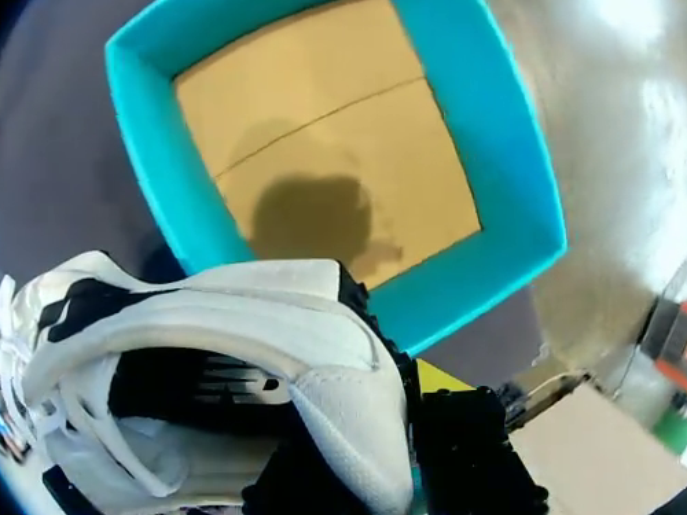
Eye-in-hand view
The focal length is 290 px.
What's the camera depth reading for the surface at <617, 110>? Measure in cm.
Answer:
106.5 cm
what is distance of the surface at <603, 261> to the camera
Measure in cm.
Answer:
136.7 cm
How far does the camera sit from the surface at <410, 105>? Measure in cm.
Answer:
29.5 cm
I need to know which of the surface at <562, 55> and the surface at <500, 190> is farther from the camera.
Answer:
the surface at <562, 55>
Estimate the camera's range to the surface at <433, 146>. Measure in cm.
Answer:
31.1 cm
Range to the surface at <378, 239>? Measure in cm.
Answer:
33.9 cm
